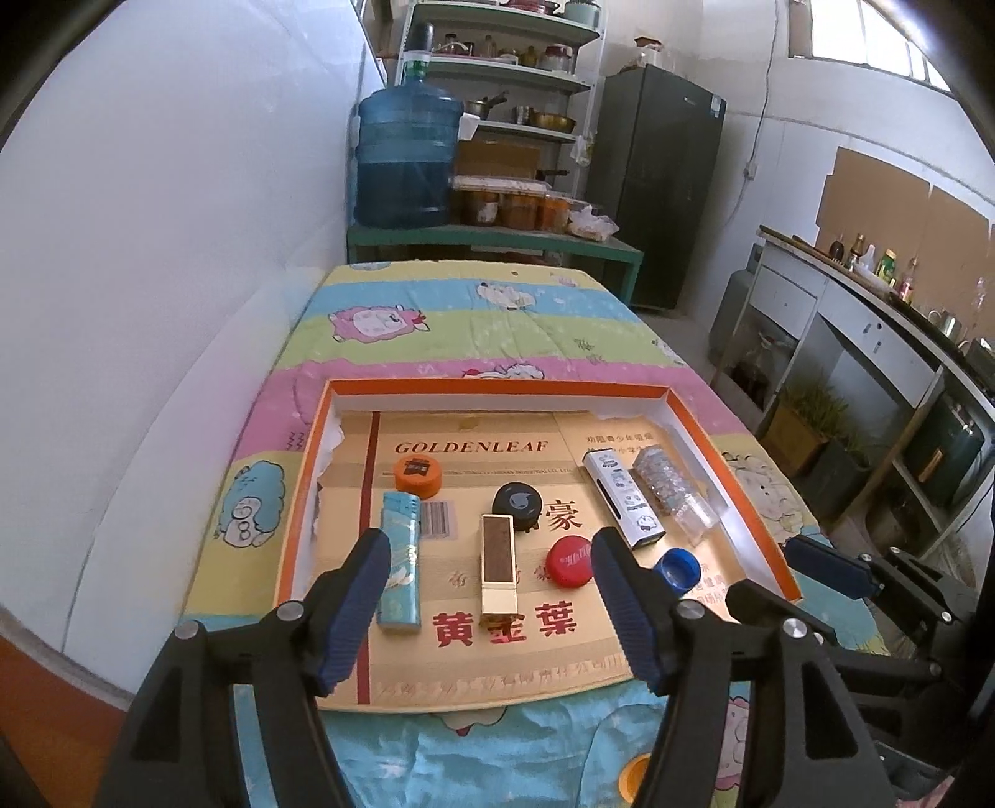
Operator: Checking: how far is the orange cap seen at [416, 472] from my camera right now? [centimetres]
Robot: roughly 23.1 centimetres
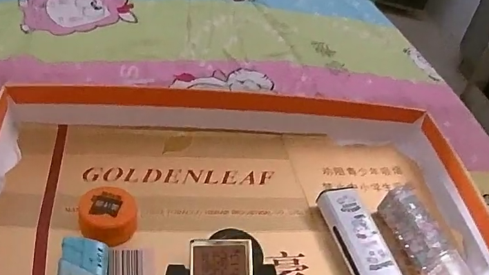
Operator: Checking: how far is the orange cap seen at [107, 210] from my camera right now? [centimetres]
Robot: roughly 19.9 centimetres
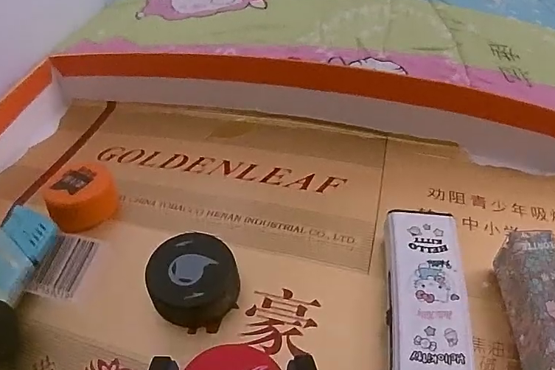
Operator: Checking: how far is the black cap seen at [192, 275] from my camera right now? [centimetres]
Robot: roughly 13.9 centimetres
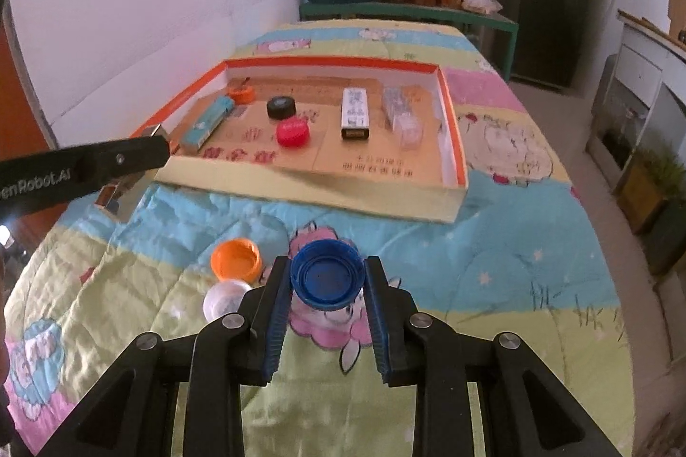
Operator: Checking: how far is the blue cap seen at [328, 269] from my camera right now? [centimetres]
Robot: roughly 11.5 centimetres
